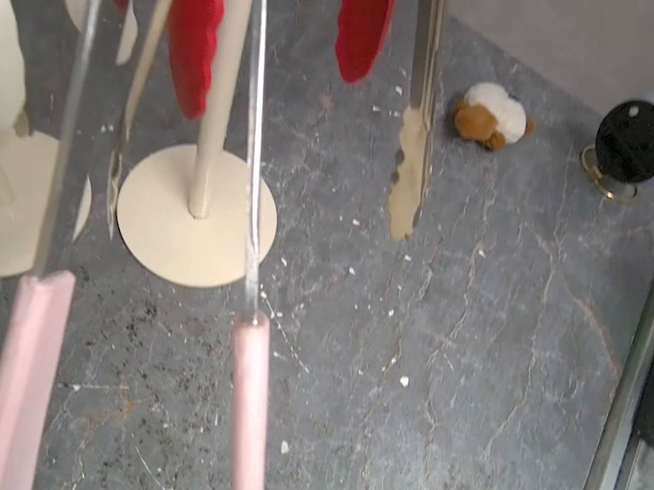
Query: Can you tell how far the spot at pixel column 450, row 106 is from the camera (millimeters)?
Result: 575
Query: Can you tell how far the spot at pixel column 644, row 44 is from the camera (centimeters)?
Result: 64.6
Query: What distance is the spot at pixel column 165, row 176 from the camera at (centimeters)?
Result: 39.9
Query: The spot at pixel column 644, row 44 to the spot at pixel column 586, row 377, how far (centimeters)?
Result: 42.1
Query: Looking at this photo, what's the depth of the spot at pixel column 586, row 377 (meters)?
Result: 0.441
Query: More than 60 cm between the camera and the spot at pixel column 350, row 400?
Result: No.
